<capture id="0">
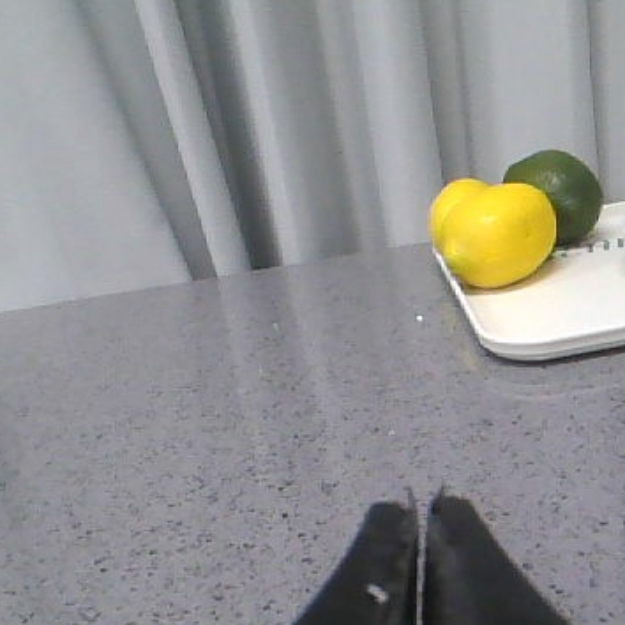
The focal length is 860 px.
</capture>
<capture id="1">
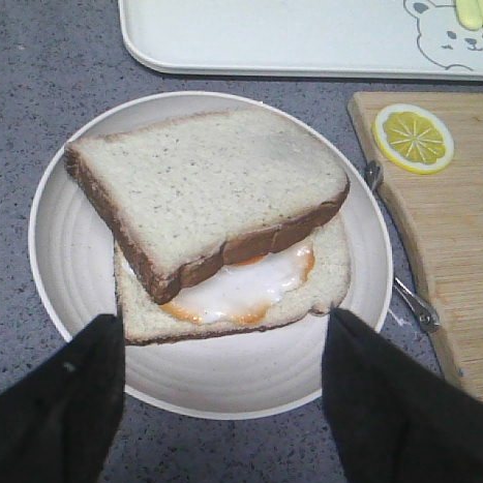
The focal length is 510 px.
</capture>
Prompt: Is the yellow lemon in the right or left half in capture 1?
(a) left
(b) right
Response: (b)

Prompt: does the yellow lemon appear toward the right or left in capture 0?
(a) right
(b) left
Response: (a)

